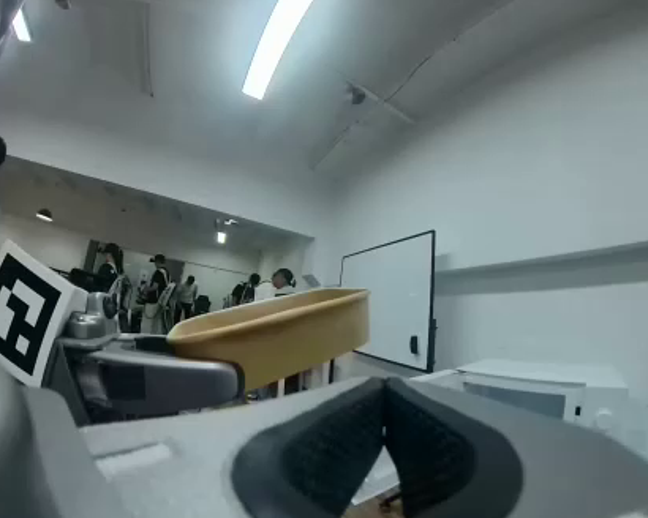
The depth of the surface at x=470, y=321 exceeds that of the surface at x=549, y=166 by 0.45m.
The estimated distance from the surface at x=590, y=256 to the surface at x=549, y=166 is 0.57m.
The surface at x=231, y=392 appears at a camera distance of 0.13m.
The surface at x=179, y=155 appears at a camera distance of 2.77m.
